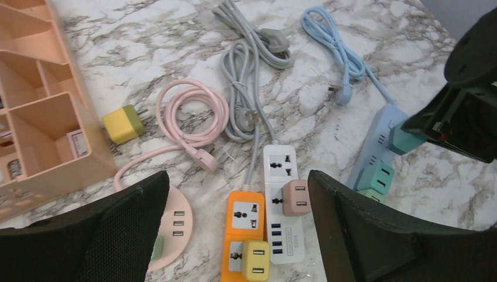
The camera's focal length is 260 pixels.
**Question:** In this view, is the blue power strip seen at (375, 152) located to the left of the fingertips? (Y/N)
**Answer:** N.

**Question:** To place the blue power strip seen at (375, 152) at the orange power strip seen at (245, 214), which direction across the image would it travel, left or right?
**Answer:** Left.

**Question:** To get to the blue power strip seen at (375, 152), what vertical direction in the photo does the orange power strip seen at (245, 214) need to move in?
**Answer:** Up.

